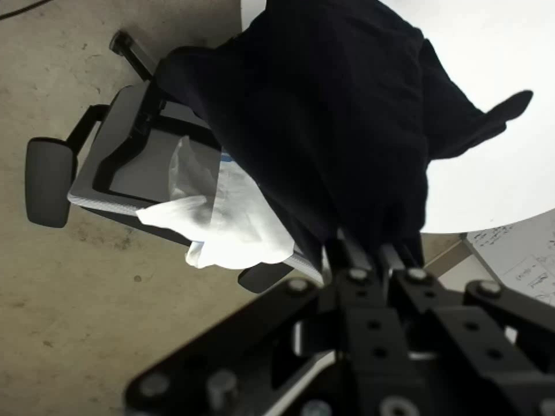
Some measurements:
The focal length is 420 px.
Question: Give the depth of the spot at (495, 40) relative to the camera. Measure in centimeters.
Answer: 72.4 centimeters

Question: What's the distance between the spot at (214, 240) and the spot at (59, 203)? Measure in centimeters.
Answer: 60.4 centimeters

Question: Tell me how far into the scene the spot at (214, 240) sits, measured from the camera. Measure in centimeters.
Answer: 52.9 centimeters

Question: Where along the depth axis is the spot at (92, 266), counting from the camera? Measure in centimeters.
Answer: 182.1 centimeters

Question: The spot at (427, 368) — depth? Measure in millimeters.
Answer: 94 millimeters

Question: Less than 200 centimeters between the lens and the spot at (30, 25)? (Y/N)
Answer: Y

